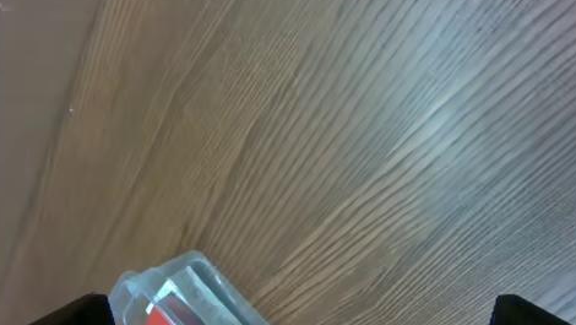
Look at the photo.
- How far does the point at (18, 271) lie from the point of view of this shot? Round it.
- 74cm.
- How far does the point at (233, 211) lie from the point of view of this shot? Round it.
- 45cm.
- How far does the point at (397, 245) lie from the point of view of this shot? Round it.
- 36cm.
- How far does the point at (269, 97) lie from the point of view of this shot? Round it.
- 39cm.
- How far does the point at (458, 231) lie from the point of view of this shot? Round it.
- 33cm.
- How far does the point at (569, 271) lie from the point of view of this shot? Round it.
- 29cm.
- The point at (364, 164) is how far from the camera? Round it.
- 36cm.
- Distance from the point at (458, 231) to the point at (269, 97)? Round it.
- 21cm.
